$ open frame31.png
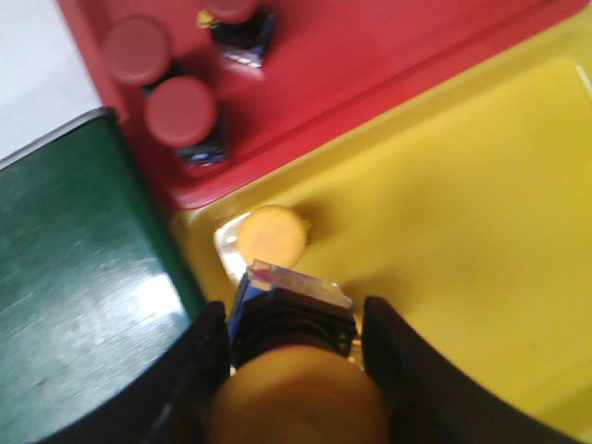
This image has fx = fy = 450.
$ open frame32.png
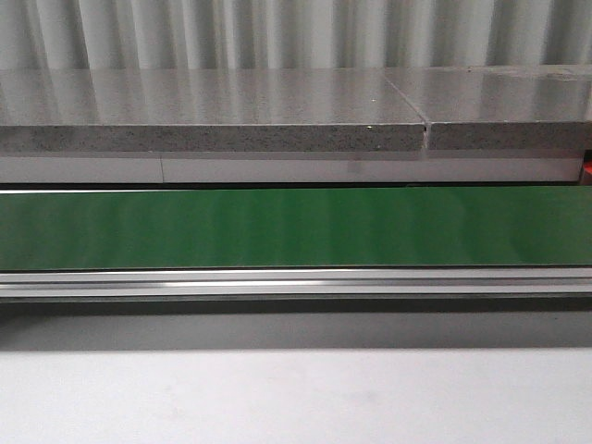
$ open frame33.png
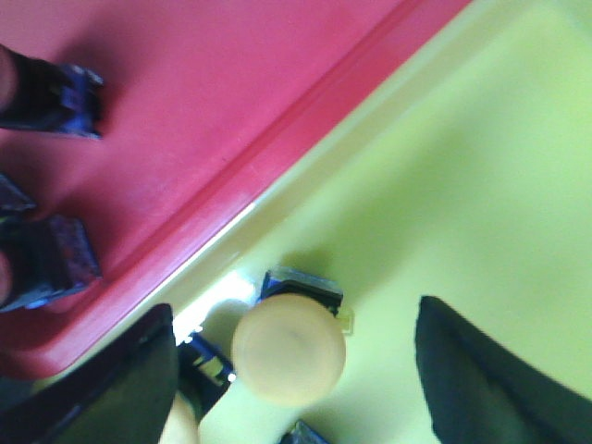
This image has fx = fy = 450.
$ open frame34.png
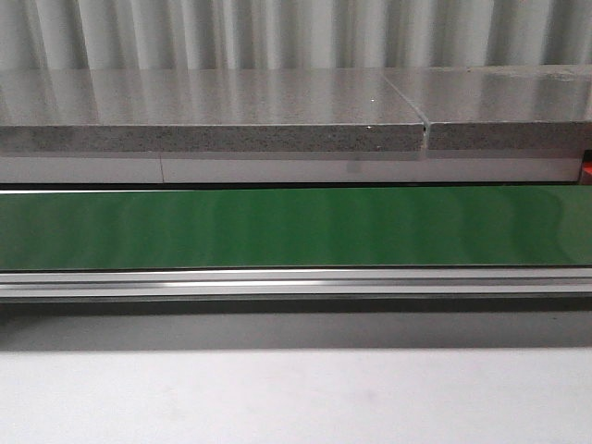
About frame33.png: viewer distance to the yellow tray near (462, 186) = 22 centimeters
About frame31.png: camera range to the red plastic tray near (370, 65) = 33 centimeters
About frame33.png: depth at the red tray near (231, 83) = 22 centimeters
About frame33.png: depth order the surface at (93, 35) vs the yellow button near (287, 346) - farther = The surface at (93, 35)
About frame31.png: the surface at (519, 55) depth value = 31 centimeters
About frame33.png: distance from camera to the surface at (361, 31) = 22 centimeters
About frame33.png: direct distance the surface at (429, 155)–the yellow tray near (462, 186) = 2 centimeters
